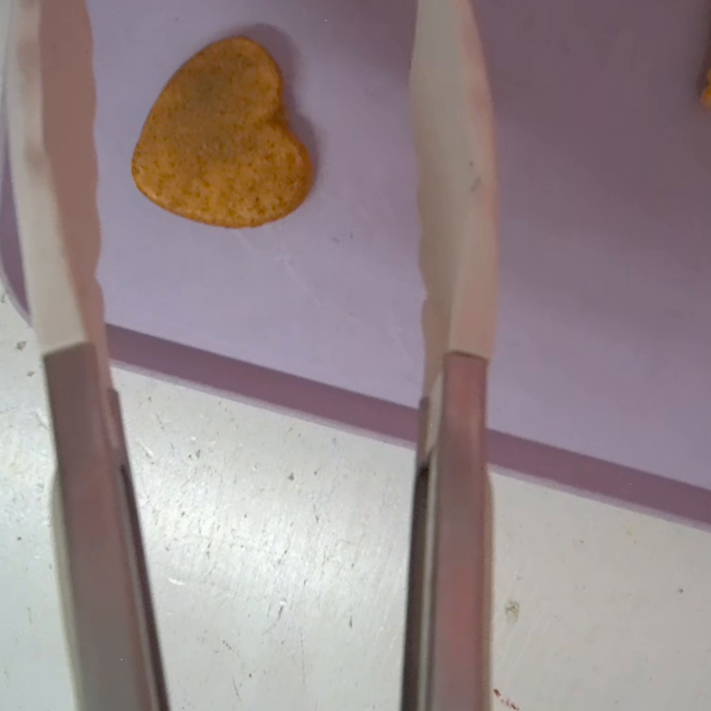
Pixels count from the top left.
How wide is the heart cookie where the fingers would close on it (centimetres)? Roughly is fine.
Around 5 cm
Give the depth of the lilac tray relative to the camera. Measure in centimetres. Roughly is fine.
Around 21 cm
